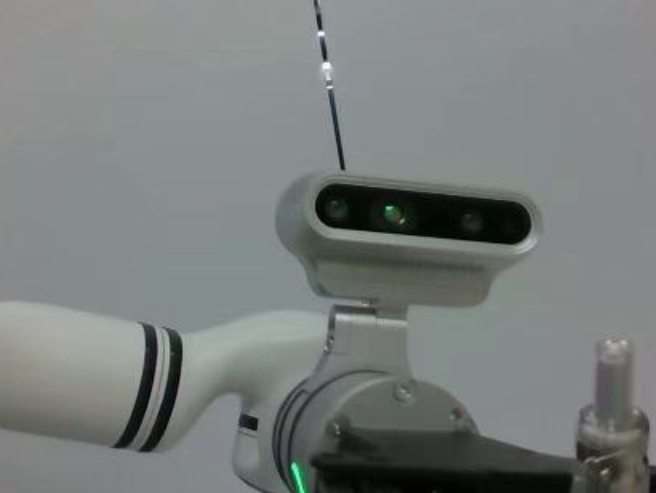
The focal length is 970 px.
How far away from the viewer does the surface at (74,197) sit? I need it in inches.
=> 30.3 in
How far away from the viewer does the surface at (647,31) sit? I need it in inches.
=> 30.3 in
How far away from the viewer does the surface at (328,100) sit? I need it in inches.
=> 30.4 in
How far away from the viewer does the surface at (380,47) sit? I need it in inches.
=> 30.3 in
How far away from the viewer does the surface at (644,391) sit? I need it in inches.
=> 30.6 in
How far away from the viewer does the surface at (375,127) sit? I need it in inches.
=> 30.4 in
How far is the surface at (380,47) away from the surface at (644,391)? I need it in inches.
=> 13.6 in
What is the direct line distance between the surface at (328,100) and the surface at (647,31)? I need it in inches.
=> 10.2 in
